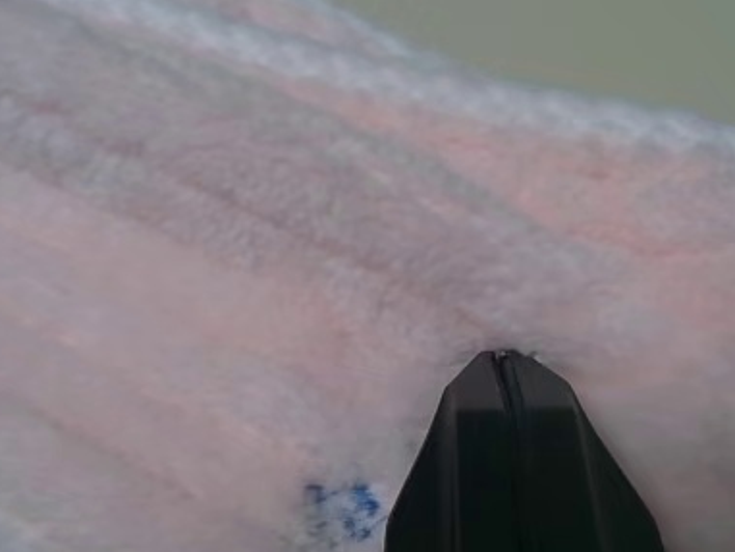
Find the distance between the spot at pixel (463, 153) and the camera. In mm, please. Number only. 194
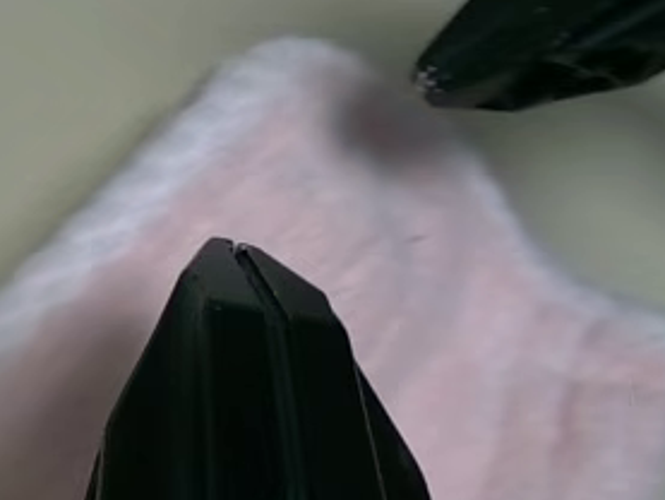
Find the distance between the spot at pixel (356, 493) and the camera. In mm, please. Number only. 88
